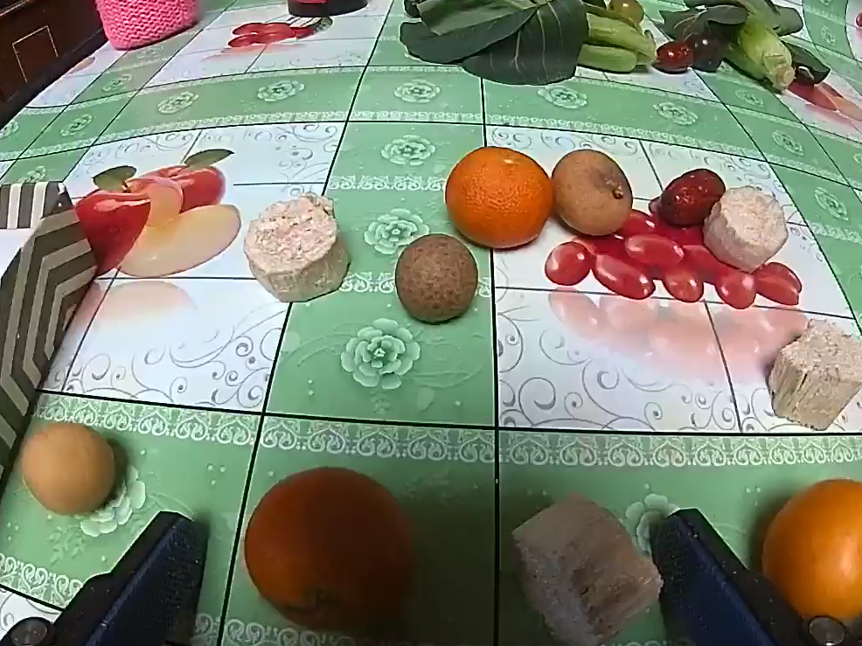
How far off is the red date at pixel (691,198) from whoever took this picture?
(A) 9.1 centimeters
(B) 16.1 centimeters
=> (B) 16.1 centimeters
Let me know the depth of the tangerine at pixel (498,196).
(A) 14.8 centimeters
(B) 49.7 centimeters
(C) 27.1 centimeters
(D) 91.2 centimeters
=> (A) 14.8 centimeters
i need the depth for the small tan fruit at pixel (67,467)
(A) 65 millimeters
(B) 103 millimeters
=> (B) 103 millimeters
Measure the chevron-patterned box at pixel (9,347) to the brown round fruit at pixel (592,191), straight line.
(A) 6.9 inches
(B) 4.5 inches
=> (A) 6.9 inches
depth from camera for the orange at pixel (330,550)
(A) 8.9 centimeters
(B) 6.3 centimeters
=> (A) 8.9 centimeters
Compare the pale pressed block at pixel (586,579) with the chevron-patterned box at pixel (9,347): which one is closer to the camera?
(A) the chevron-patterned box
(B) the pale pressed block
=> (B) the pale pressed block
